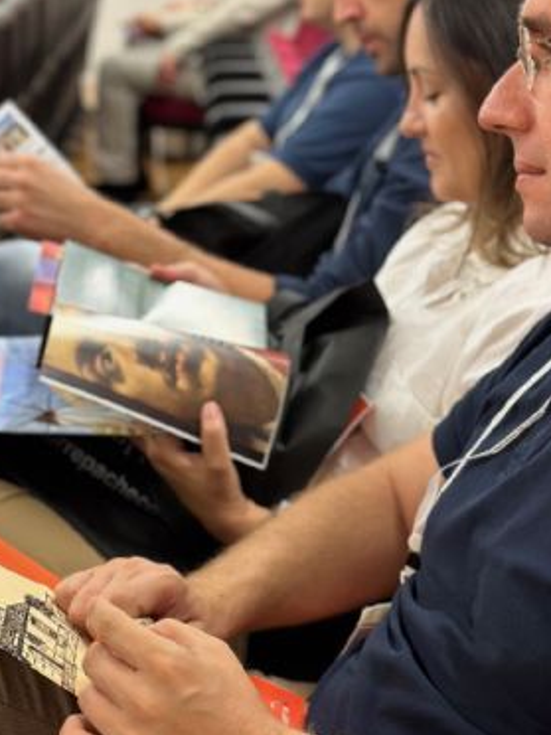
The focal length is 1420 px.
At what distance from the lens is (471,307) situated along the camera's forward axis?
1624 millimetres

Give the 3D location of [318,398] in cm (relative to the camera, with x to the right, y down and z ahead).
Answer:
(5, 4, 167)

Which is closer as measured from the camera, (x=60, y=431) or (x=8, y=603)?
(x=8, y=603)

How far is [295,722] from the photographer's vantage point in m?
1.19

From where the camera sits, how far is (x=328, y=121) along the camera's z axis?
2.87 meters

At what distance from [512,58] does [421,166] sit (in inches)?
19.4

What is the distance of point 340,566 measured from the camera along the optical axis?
4.67 ft

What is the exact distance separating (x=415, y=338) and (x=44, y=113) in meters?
3.75

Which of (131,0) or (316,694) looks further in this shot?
(131,0)

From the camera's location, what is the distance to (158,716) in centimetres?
96

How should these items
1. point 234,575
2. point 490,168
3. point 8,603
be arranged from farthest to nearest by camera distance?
point 490,168, point 234,575, point 8,603

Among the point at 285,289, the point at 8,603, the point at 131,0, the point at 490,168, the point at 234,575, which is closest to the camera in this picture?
the point at 8,603

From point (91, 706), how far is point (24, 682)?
0.16 metres

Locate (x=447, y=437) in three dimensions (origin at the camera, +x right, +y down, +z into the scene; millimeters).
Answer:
(169, 69, 1389)

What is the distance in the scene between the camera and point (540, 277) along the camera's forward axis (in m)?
1.54

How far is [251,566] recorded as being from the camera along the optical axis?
137 centimetres

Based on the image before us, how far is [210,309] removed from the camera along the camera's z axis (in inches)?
71.0

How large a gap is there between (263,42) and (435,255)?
356cm

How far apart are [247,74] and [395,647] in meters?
3.99

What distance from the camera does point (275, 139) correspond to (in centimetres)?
343

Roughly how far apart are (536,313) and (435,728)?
564 mm

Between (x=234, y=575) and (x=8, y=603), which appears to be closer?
(x=8, y=603)

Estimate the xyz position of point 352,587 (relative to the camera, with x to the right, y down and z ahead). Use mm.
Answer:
(78, 224, 1439)
